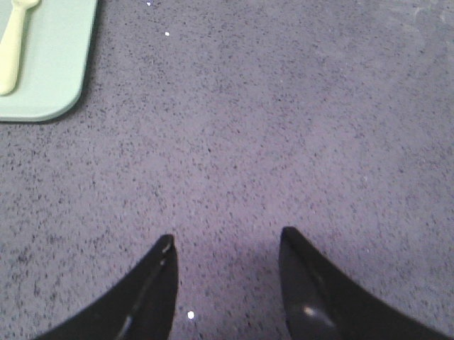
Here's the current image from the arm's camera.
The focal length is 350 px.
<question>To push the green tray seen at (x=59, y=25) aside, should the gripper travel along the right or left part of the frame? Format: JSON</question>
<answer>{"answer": "left"}</answer>
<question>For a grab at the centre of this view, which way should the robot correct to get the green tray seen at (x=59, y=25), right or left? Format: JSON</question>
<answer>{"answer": "left"}</answer>
